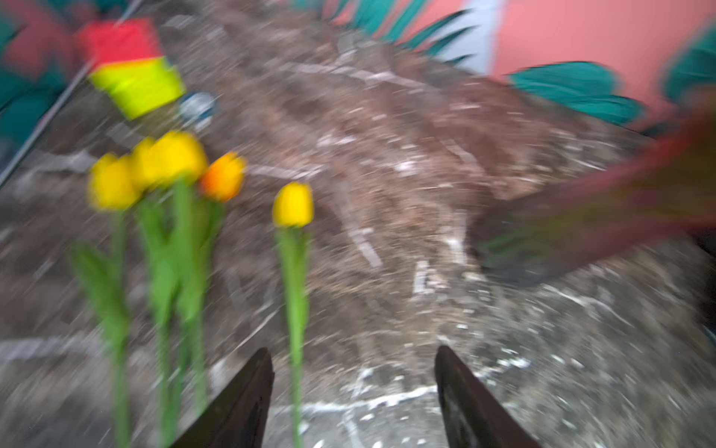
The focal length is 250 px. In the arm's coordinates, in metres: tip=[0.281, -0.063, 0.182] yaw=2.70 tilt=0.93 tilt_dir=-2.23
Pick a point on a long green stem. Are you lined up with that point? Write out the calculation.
Long green stem: pixel (120, 364)
Spot straight below the gripper: (304, 348)
Gap right in the picture ~ -0.148 m
Gap up in the picture ~ -0.010 m
Picture right, in the arm's axes = (cos(yaw), sin(yaw)) = (cos(2.70), sin(2.70)) = (-0.904, 0.427)
Picture up, in the arm's axes = (-sin(yaw), cos(yaw)) = (-0.427, -0.904)
Move = gap right * picture right + gap up * picture up = -0.148 * (-0.904, 0.427) + (-0.010) * (-0.427, -0.904) = (0.138, -0.054) m
New position = tip + move = (0.281, -0.063) + (0.138, -0.054) = (0.419, -0.117) m
Length of the move = sqrt(0.138**2 + (-0.054)**2) = 0.148 m
Lined up (within 0.02 m)? 0.148 >= 0.02, so no
